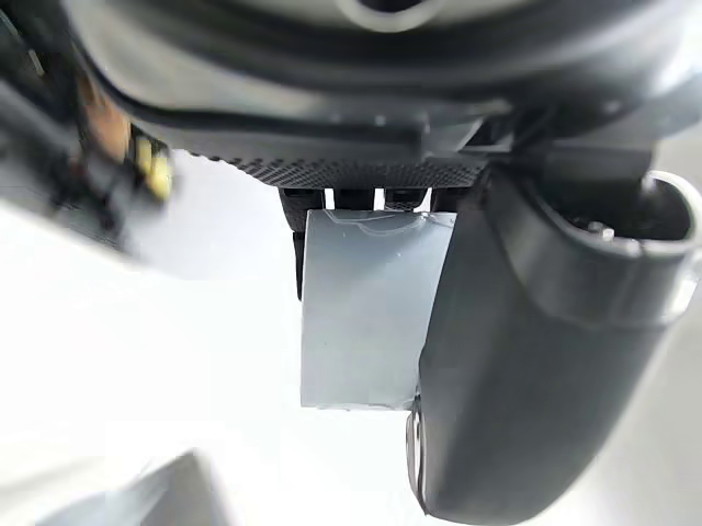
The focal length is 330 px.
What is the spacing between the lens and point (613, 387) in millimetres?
50

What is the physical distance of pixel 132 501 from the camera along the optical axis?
193 millimetres

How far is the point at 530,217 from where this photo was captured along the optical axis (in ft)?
0.152

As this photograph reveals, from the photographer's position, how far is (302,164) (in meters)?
0.068

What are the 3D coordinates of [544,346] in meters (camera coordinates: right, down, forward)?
(0.027, 0.010, 0.049)

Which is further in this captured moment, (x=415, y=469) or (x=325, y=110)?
(x=415, y=469)

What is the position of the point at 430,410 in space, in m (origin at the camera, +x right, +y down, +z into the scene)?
(0.015, 0.030, 0.075)

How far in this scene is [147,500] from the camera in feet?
0.673

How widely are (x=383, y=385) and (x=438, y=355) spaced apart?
3.6 cm

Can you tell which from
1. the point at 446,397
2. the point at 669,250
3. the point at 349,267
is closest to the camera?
the point at 669,250

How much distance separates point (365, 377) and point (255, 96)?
80 millimetres

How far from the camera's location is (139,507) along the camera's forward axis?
19.6cm

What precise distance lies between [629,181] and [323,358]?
8.4 centimetres

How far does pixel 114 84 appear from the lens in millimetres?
48

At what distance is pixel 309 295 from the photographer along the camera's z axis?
102 mm

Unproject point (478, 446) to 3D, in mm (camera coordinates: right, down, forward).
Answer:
(21, 32, 62)

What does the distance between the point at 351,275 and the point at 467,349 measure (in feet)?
0.161

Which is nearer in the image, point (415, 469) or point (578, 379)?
point (578, 379)

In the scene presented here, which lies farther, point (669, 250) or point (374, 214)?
point (374, 214)

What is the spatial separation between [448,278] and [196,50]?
0.180 feet

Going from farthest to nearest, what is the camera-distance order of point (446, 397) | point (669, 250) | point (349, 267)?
point (349, 267) → point (446, 397) → point (669, 250)

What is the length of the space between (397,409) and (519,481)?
46mm

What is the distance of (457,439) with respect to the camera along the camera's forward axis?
6.5 cm
